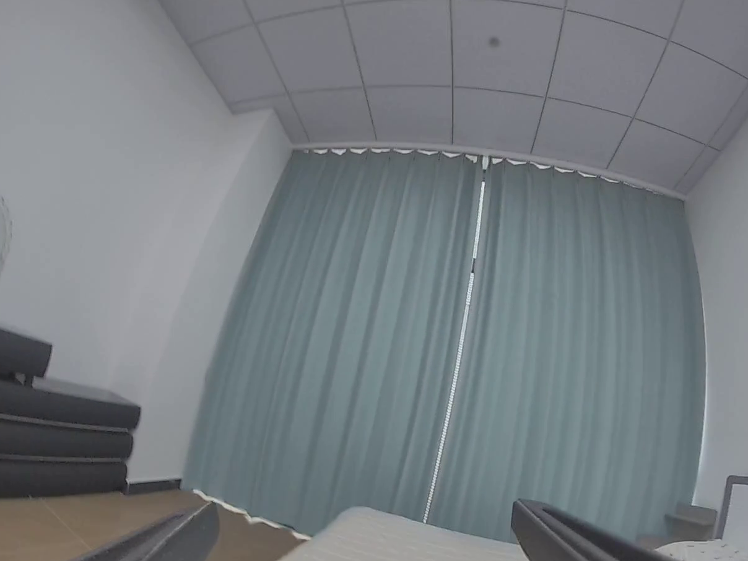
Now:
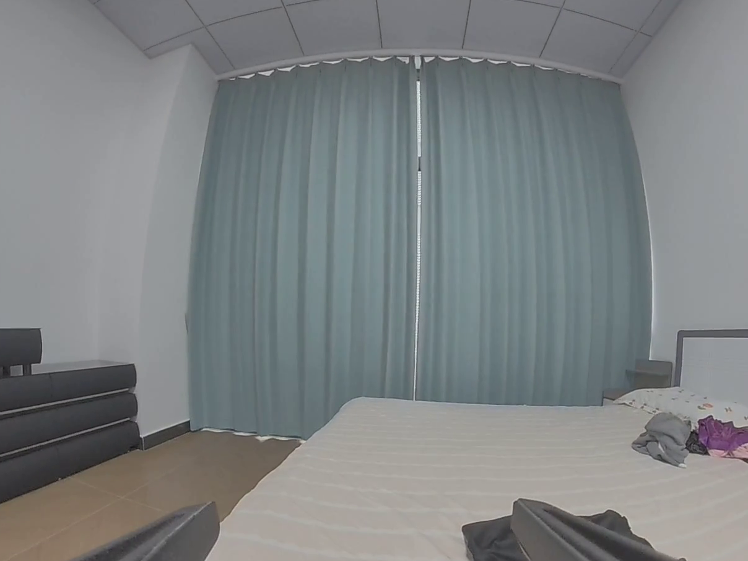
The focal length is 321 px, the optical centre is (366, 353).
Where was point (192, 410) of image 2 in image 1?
[187, 469]
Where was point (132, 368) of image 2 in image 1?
[137, 410]
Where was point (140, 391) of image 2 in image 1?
[138, 436]
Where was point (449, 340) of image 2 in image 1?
[475, 459]
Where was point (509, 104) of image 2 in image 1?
[571, 214]
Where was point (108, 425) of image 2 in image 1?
[95, 460]
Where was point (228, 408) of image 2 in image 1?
[225, 478]
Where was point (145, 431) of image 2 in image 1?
[132, 477]
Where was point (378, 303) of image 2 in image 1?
[406, 405]
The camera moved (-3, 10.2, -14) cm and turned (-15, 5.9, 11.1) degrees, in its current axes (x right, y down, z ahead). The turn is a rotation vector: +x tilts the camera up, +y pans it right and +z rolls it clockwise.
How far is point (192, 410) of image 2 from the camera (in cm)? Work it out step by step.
Same point in image 1: (187, 469)
Lens distortion: too large to triangulate
Estimated depth: about 222.7 cm
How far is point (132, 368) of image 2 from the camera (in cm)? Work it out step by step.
Same point in image 1: (137, 410)
Lens distortion: too large to triangulate
Estimated depth: about 171.1 cm
